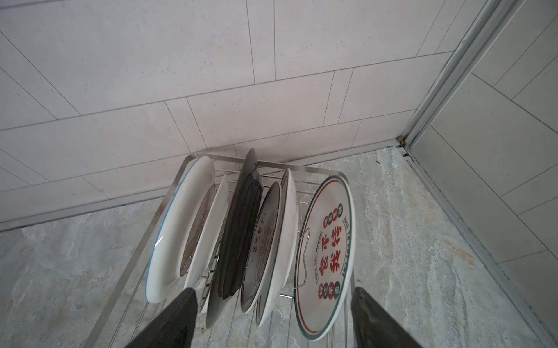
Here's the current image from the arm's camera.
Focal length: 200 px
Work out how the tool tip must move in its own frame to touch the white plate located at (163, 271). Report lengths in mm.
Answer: The fingertips will meet the white plate located at (163, 271) after a gripper-frame move of 111 mm left, 84 mm down and 92 mm forward.
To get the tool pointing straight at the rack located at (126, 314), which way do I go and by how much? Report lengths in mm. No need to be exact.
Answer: The horizontal and vertical correction to target the rack located at (126, 314) is 246 mm left and 254 mm down.
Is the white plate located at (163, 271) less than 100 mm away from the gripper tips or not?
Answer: No.
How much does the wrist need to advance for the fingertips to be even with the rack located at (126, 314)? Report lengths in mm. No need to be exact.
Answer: In the gripper's forward direction, the gap from the tips to the rack located at (126, 314) measures 154 mm.
